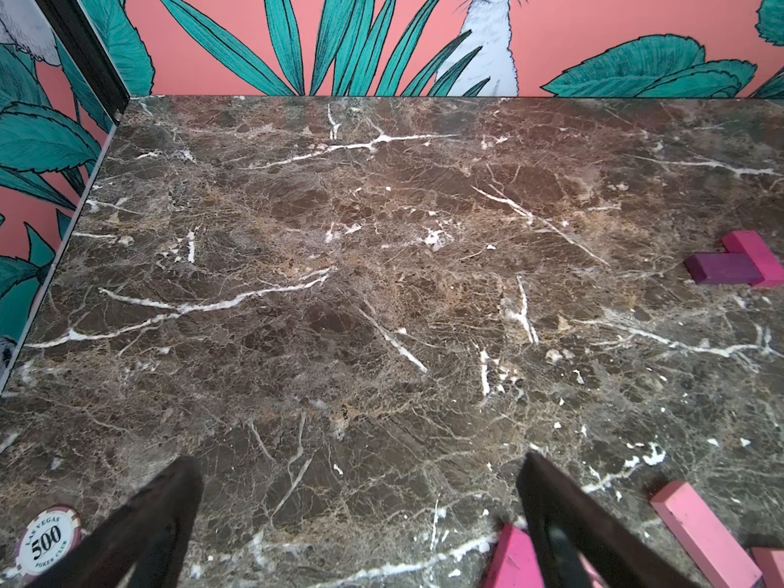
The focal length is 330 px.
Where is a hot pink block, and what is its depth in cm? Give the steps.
Position in the image: (730, 570)
Edges: (688, 553), (723, 524)
Span in pixels = sqrt((723 - 688)^2 + (553 - 524)^2) = 45 px
Physical span: about 3.3 cm
Distance = focal length * physical span / span in pixels = 330 * 3.3 / 45 = 24.2 cm
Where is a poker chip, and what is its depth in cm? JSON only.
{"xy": [50, 537], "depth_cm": 23.4}
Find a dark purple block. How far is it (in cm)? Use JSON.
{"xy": [714, 268], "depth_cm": 34.8}
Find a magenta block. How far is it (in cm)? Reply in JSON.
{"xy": [743, 241], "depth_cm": 36.5}
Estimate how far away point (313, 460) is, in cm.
26.4
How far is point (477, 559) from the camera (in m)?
0.239
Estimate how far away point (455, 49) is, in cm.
47.7
